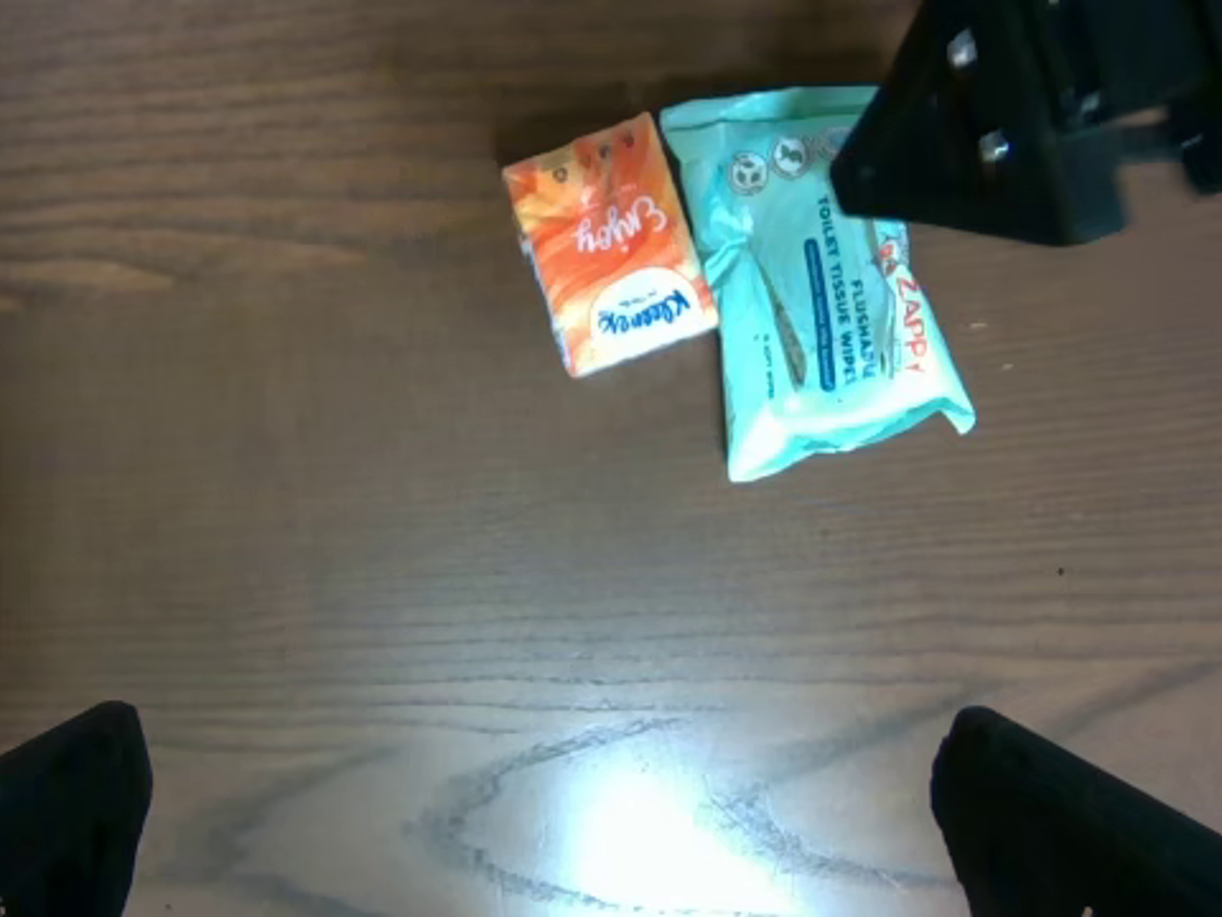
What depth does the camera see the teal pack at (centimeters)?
25.8 cm
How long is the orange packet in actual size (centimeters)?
7.3 cm
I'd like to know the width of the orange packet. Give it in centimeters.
5.0 cm
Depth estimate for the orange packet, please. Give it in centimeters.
27.1 cm
